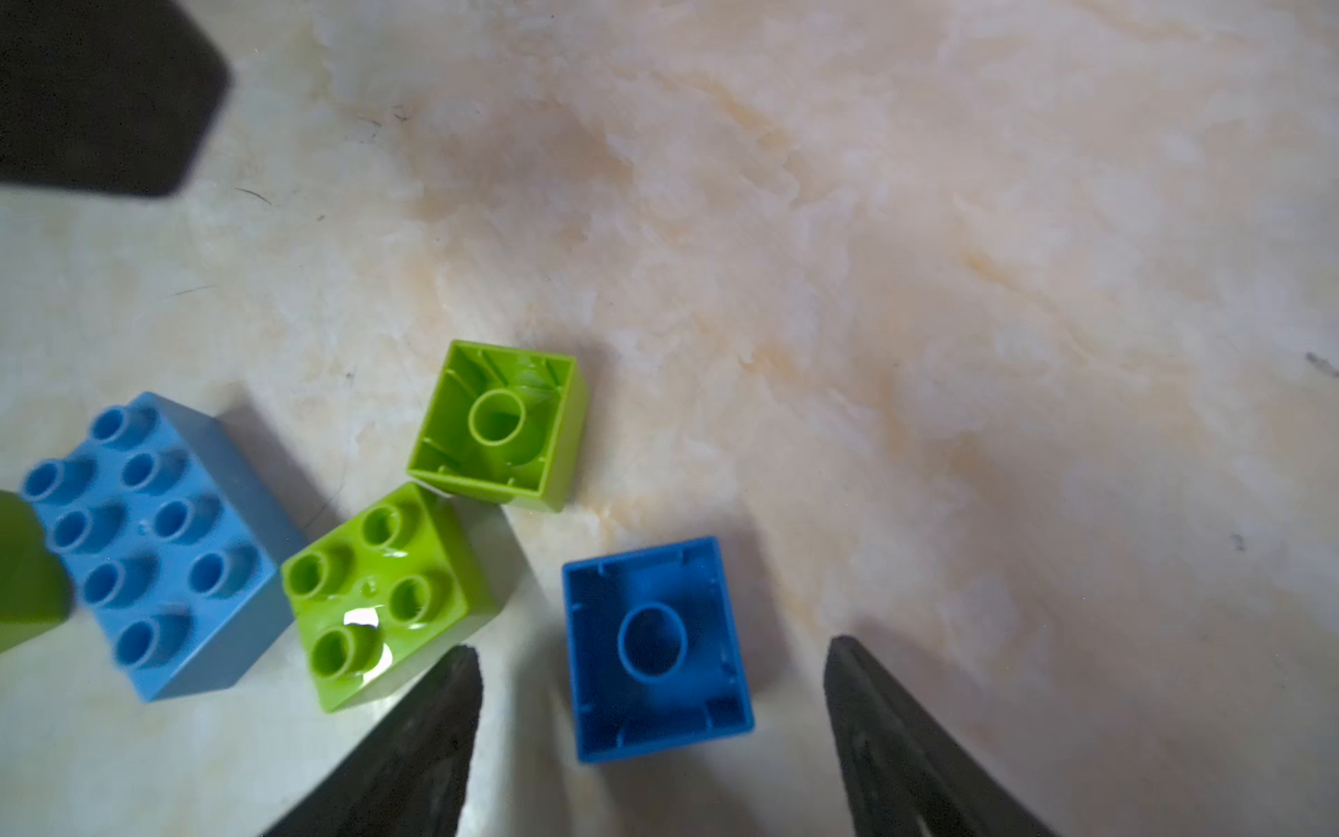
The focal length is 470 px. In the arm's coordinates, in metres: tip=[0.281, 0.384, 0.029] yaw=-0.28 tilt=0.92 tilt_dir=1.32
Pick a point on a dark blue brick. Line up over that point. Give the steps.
Dark blue brick: at (655, 649)
Spot straight below the gripper: (655, 670)
Error right in the picture ≈ 0.000 m
Error up in the picture ≈ 0.003 m
Picture right, in the arm's axes = (cos(yaw), sin(yaw)) = (cos(-0.28), sin(-0.28)) = (0.961, -0.276)
Picture up, in the arm's axes = (-sin(yaw), cos(yaw)) = (0.276, 0.961)
Move = error right × picture right + error up × picture up = 0.000 × (0.961, -0.276) + 0.003 × (0.276, 0.961) = (0.001, 0.003) m
Goal = tip + move = (0.281, 0.384) + (0.001, 0.003) = (0.282, 0.387) m
Distance to move = √(0.001² + 0.003²) = 0.003 m
Lined up before the move (within 0.02 m)? 0.003 < 0.02, so yes
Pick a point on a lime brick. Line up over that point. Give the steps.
Lime brick: at (382, 595)
Spot straight below the gripper: (655, 670)
Error right in the picture ≈ -0.057 m
Error up in the picture ≈ 0.013 m
Picture right, in the arm's axes = (cos(yaw), sin(yaw)) = (cos(-0.28), sin(-0.28)) = (0.961, -0.276)
Picture up, in the arm's axes = (-sin(yaw), cos(yaw)) = (0.276, 0.961)
Move = error right × picture right + error up × picture up = -0.057 × (0.961, -0.276) + 0.013 × (0.276, 0.961) = (-0.051, 0.028) m
Goal = tip + move = (0.281, 0.384) + (-0.051, 0.028) = (0.230, 0.412) m
Distance to move = √((-0.051)² + 0.028²) = 0.058 m
Lined up before the move (within 0.02 m)? 0.058 ≥ 0.02, so no
